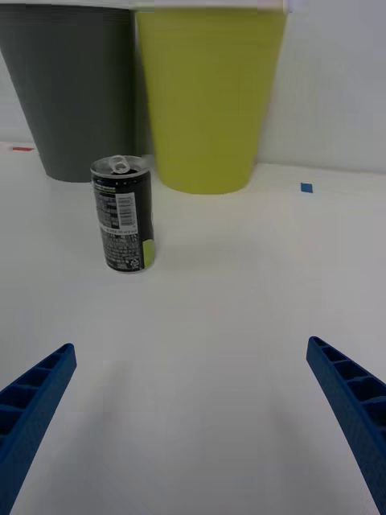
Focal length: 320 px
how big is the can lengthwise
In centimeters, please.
11.1 centimetres end to end.
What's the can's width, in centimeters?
About 4.9 centimetres.
